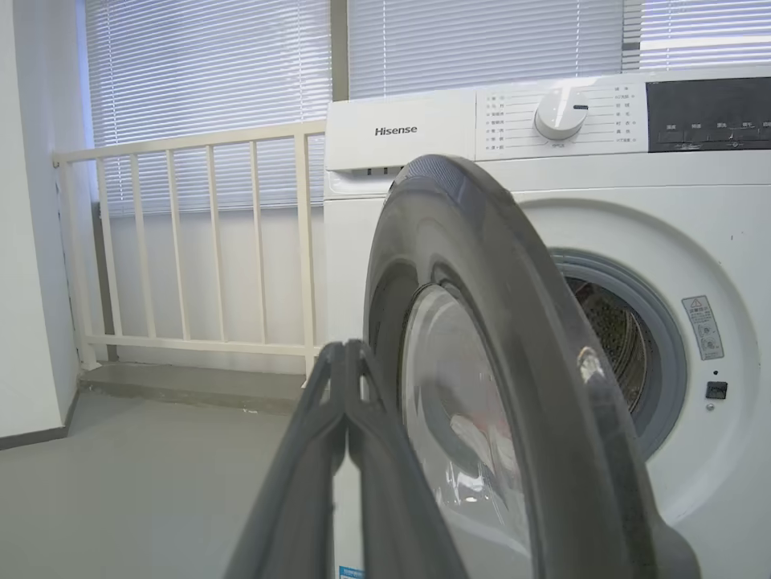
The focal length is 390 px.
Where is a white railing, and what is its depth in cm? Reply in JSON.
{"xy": [295, 131], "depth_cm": 112.9}
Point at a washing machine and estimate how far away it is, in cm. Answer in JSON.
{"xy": [669, 170], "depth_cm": 40.6}
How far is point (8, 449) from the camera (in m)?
1.19
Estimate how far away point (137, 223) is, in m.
1.45
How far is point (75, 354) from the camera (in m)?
1.54
